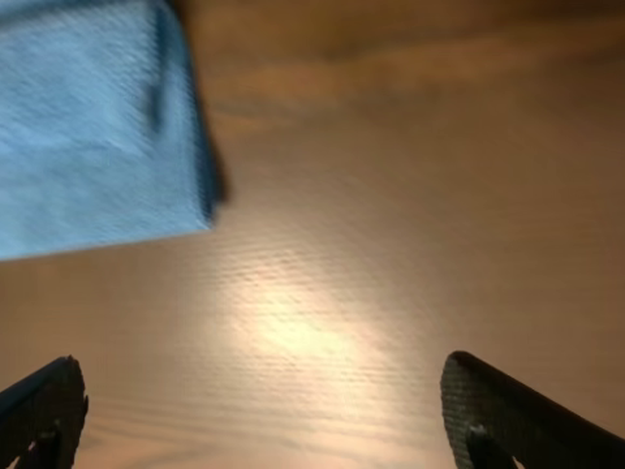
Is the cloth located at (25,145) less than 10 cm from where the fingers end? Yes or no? No
